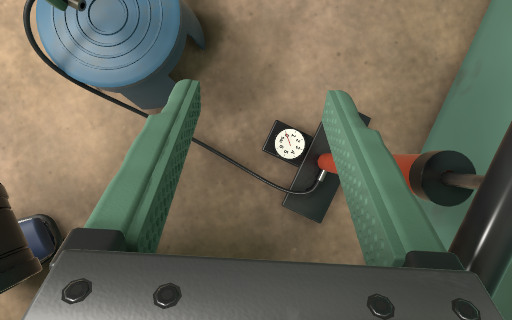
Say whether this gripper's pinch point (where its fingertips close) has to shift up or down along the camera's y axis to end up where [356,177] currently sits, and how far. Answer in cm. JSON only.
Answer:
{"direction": "down", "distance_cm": 3.5}

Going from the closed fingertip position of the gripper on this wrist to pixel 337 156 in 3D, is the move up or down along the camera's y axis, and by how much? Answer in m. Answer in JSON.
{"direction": "down", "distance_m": 0.028}

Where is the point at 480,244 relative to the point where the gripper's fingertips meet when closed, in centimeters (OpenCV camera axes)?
(11.5, 7.4, 1.0)

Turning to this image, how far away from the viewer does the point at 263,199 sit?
2.254 feet

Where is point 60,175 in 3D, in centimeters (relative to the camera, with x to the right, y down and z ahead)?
(-40.4, 3.2, 68.6)

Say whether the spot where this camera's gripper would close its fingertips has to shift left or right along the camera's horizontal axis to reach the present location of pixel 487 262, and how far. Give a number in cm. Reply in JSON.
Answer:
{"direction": "right", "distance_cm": 11.7}

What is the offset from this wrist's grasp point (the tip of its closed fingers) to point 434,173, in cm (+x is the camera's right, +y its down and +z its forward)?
(12.9, 4.0, 8.0)

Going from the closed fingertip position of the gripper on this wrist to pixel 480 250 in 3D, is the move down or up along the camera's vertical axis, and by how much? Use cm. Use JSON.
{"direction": "down", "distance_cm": 7.7}

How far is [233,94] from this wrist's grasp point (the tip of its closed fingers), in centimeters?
53.0

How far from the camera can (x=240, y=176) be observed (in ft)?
2.251

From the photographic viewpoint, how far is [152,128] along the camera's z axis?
0.393 feet

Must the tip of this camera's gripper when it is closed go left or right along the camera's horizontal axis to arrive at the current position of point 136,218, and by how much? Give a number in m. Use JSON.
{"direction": "left", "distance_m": 0.034}

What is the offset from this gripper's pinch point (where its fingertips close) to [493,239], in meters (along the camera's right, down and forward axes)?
(0.121, 0.071, 0.008)

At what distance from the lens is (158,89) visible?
0.595 m

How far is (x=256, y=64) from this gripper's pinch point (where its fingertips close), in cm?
54.1

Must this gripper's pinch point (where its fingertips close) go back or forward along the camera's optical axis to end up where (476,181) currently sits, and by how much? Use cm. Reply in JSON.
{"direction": "forward", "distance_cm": 4.2}

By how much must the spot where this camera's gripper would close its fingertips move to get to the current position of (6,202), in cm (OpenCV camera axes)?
(-26.2, 7.4, 17.8)

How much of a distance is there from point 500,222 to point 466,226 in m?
0.016

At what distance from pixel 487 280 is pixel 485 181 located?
0.053 meters
